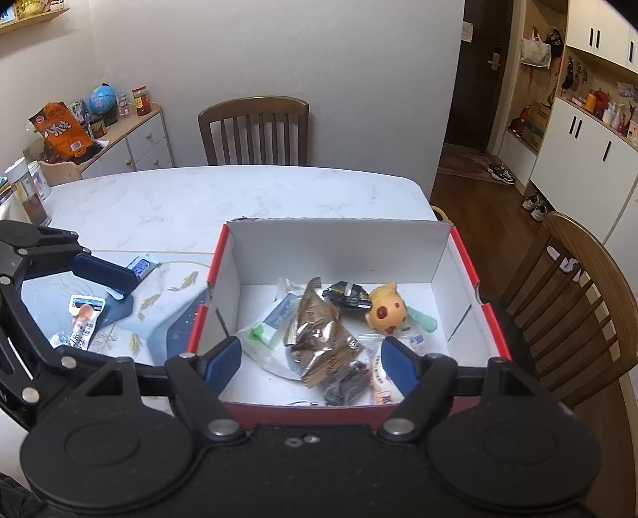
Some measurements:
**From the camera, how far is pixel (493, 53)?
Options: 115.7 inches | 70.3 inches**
70.3 inches

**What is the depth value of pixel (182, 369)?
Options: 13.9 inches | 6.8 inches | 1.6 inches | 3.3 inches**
3.3 inches

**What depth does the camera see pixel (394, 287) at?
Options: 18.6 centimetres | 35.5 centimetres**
35.5 centimetres

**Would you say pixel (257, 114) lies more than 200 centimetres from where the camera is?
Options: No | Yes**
No

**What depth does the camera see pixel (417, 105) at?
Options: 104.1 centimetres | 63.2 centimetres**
104.1 centimetres

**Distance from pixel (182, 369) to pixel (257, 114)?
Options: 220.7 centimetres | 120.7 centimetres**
120.7 centimetres

